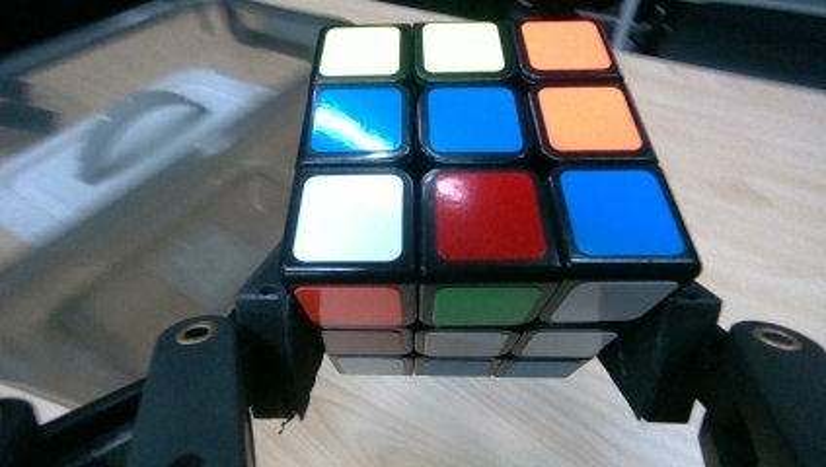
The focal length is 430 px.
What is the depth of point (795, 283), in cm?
26.0
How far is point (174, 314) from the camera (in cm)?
26.6
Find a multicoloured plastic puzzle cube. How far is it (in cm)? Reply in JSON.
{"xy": [486, 238], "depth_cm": 6.5}
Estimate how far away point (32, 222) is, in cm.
33.0
